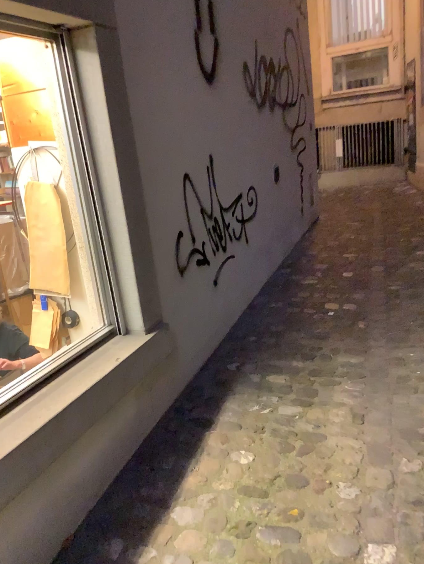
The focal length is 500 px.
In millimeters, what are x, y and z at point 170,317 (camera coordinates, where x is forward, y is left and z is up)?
(2266, 187, -160)

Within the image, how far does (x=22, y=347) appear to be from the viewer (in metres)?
1.61

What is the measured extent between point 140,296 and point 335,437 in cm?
94

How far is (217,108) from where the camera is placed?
276 cm

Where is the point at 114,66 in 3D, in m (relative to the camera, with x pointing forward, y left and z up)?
(1.79, 0.35, 0.78)

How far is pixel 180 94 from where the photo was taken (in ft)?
7.66

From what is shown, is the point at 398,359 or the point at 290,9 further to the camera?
the point at 290,9

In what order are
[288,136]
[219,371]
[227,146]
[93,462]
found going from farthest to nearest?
[288,136] → [227,146] → [219,371] → [93,462]

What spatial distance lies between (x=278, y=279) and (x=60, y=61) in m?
2.18

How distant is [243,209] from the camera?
3.15 meters

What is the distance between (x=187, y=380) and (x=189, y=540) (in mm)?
920

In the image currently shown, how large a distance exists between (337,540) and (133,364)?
35.3 inches

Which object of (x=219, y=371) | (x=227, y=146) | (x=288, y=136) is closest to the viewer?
(x=219, y=371)

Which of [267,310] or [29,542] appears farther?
[267,310]

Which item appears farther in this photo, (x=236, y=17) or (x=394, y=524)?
(x=236, y=17)

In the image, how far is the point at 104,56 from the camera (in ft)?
5.78

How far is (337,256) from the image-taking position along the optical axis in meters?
3.87

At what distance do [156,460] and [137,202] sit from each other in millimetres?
997

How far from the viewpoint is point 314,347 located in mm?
2567

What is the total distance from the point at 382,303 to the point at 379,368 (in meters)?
0.75

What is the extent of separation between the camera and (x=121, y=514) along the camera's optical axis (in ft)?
5.50

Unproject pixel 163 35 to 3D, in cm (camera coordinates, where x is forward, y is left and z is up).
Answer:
(217, 21, 109)

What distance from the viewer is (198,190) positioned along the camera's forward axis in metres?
2.56
